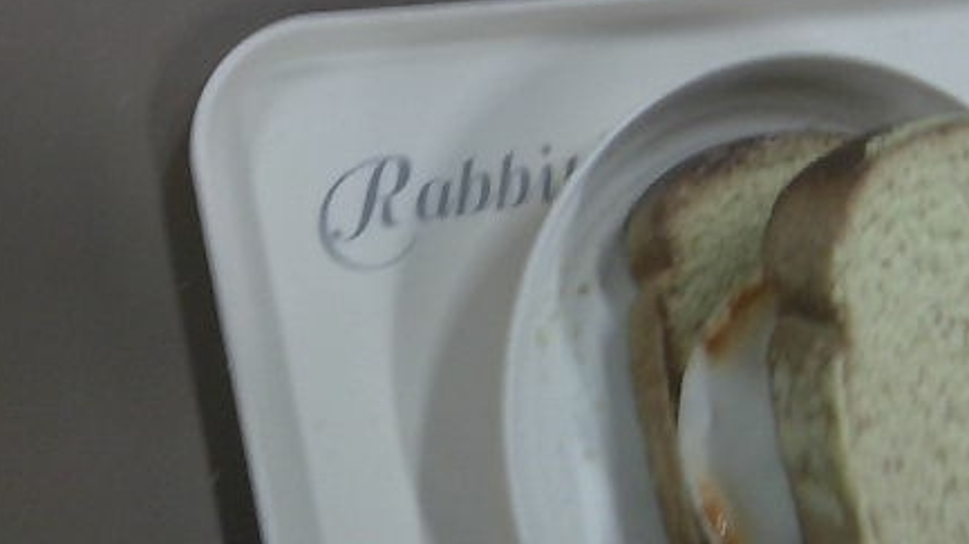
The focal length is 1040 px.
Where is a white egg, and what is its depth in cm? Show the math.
Pixel: (735, 430)
Opposite edges: (678, 457), (778, 441)
Size in pixels = √((778 − 678)² + (457 − 441)²) = 101 px
Physical size ≈ 2.4 cm
Distance from the camera = focal length × physical size / size in pixels = 1040 × 2.4 / 101 = 24.7 cm
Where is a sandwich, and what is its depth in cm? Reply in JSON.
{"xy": [938, 372], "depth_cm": 24.8}
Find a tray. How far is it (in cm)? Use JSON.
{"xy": [336, 350], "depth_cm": 24.6}
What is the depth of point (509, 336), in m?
0.257
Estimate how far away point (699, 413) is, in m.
0.259
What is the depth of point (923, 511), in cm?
24.0
